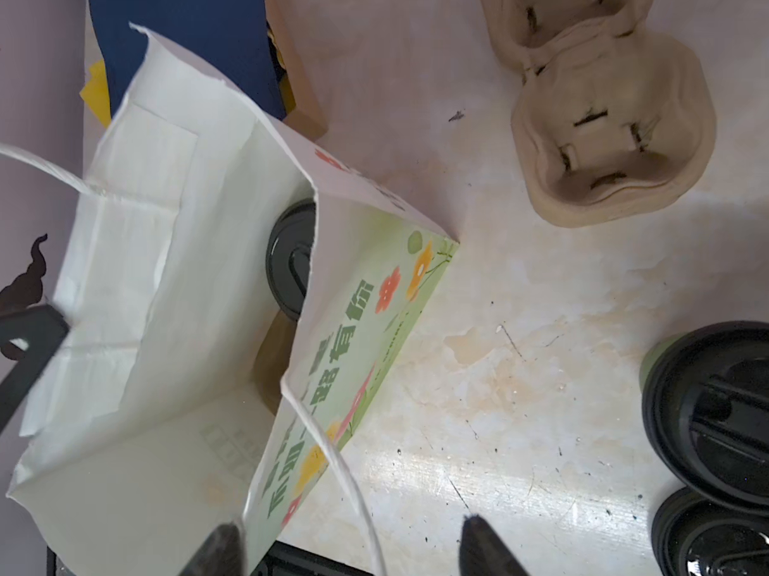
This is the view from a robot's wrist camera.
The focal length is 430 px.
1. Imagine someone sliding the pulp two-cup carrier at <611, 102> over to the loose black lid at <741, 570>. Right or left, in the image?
right
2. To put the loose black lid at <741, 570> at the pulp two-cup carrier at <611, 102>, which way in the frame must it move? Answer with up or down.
up
